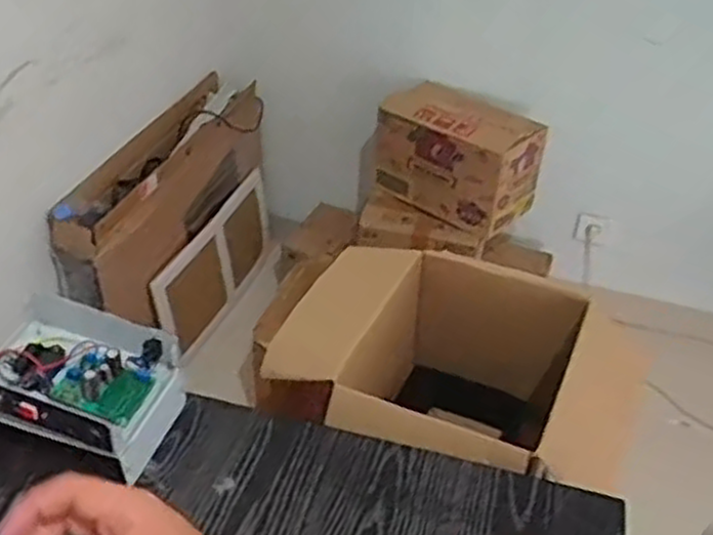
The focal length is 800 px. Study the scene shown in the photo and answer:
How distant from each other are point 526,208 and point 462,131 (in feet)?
0.967

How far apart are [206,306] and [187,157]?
1.344 feet

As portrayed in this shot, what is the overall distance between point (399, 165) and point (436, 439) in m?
1.125

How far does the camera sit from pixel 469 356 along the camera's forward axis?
4.445 feet

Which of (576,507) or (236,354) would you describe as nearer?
(576,507)

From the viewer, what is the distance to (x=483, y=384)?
1368 mm

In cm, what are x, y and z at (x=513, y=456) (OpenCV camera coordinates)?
(19.0, 22.9, 97.3)

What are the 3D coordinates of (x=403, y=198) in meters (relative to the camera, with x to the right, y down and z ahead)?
(0.120, -0.179, 2.069)

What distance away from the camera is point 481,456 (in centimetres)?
99.3

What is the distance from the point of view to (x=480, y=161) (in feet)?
6.206

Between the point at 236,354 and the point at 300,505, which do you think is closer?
the point at 300,505

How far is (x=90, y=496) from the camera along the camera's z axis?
1.482ft

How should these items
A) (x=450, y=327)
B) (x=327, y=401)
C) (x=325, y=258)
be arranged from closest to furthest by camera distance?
(x=327, y=401) → (x=450, y=327) → (x=325, y=258)

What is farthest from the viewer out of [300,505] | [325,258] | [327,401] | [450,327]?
[325,258]

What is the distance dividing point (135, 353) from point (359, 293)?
53.5 centimetres

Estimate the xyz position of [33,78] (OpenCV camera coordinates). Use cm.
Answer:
(-67.0, -39.2, 164.1)

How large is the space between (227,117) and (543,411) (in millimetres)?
1247

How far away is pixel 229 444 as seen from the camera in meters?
0.944

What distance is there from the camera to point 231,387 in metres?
2.108

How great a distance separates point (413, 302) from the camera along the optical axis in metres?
1.345

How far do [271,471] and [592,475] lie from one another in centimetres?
147.8

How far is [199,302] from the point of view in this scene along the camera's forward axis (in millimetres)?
2074

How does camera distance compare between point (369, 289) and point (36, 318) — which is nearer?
point (36, 318)
